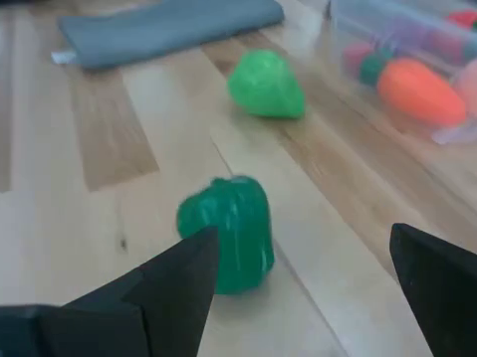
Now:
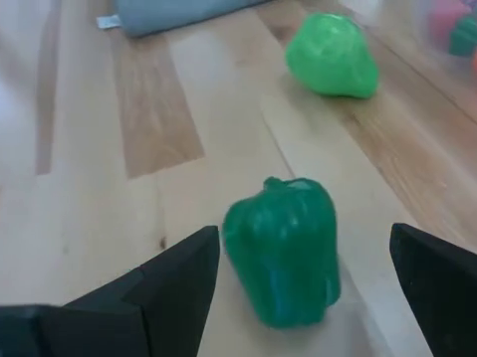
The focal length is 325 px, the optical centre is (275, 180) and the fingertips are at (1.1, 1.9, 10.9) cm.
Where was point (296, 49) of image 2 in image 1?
[236, 80]
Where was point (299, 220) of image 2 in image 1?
[238, 206]
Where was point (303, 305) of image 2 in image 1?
[244, 274]
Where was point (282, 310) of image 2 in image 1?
[227, 280]
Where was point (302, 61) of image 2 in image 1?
[241, 89]
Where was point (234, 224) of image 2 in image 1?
[186, 212]
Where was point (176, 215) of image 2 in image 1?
[134, 219]
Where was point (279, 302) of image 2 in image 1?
[224, 273]
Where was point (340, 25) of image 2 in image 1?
[271, 60]
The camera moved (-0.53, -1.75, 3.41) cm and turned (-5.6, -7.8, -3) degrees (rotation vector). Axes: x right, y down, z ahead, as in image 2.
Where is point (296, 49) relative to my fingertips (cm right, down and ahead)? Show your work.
Match in image 1: (236, 80)
Lens distortion: small
Corrected for the turn = (236, 80) rotated by (5.6, 7.8, 3) degrees = (286, 44)
Parallax in x = 286 − 296 = -10 px
Pixels from centre = 286 − 275 = 11 px
Depth = (focal length × move right − pixels from centre × move ahead) ÷ parallax = (325 × (-0.53) − 11 × 3.41) ÷ (-10) = (-172.25 − 37.51) ÷ (-10) = -209.76 ÷ (-10) = 21.0 cm
Right of the camera = (x − centre x) × depth ÷ focal length = (296 − 275) × 21.0 ÷ 325 = 1.4 cm
Down from the camera = (y − centre y) × depth ÷ focal length = (49 − 180) × 21.0 ÷ 325 = -8.5 cm
Offset = (right, down, depth) − fingertips = (1.4, -8.5, 21.0) − (1.1, 1.9, 10.9) = (0.3, -10.4, 10.1) cm
Would closing now pinch that exact spot? no
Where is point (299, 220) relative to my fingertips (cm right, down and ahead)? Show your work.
Match in image 1: (238, 206)
Lens distortion: small
Corrected for the turn = (238, 206) rotated by (5.6, 7.8, 3) degrees = (282, 173)
Parallax in y = 173 − 220 = -47 px
Pixels from centre = 173 − 180 = -7 px
Depth = (focal length × move down − pixels from centre × move ahead) ÷ parallax = (325 × (-1.75) − (-7) × 3.41) ÷ (-47) = (-568.75 − (-23.87)) ÷ (-47) = -544.88 ÷ (-47) = 11.6 cm
Right of the camera = (x − centre x) × depth ÷ focal length = (299 − 275) × 11.6 ÷ 325 = 0.9 cm
Down from the camera = (y − centre y) × depth ÷ focal length = (220 − 180) × 11.6 ÷ 325 = 1.4 cm
Offset = (right, down, depth) − fingertips = (0.9, 1.4, 11.6) − (1.1, 1.9, 10.9) = (-0.2, -0.5, 0.7) cm
Would closing now pinch that exact spot? maybe
